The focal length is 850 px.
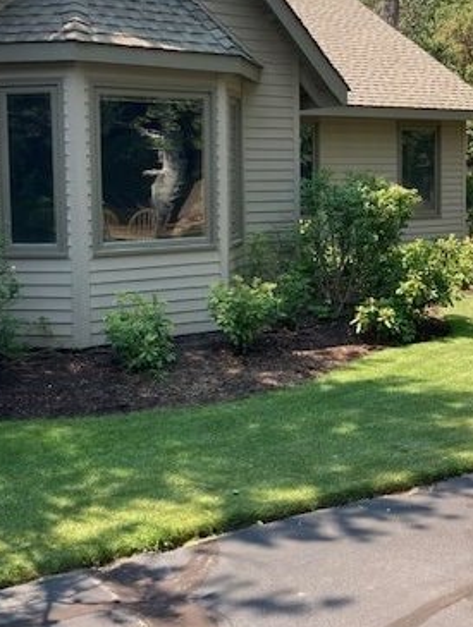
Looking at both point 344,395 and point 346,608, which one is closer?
point 346,608

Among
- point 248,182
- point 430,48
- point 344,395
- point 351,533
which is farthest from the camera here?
point 430,48

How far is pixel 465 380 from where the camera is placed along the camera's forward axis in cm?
767

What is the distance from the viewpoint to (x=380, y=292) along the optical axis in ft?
32.0

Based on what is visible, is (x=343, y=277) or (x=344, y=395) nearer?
(x=344, y=395)

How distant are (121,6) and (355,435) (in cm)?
535

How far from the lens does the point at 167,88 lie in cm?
895

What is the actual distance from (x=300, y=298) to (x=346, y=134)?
619 cm

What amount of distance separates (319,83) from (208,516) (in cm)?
768

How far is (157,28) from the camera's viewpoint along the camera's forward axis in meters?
8.78

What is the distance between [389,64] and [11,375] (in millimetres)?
11042

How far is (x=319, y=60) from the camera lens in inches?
419

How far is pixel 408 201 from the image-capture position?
31.5 feet

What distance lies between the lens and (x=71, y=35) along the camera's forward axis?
8.07 m

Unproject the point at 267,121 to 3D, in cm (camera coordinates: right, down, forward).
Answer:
(40, -247, 1066)

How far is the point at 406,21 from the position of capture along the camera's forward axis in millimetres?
35336

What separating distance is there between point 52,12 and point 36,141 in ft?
4.31

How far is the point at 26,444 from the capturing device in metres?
6.07

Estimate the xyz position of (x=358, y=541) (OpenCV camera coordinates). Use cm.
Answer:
(63, 117, 447)

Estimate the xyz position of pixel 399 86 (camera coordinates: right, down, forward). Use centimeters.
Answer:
(303, -421, 1531)

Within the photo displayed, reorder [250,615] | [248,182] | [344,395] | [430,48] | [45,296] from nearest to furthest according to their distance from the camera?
[250,615], [344,395], [45,296], [248,182], [430,48]

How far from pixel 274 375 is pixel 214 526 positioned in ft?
11.5

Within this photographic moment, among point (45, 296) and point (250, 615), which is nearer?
point (250, 615)
